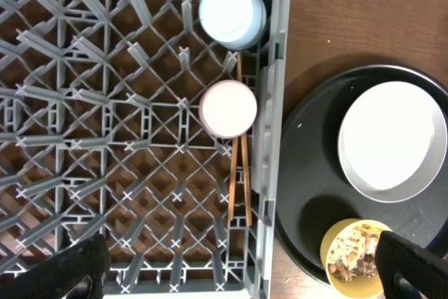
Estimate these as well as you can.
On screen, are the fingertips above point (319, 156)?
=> no
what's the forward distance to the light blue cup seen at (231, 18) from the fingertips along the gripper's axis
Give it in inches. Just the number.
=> 9.5
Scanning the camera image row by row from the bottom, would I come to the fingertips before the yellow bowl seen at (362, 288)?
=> no
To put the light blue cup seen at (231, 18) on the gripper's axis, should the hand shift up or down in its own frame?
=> up
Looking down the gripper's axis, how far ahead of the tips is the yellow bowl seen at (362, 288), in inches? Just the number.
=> 7.9
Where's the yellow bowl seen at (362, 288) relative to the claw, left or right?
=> right
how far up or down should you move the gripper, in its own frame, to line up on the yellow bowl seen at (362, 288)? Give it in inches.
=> down 11.3
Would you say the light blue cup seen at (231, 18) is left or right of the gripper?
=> left
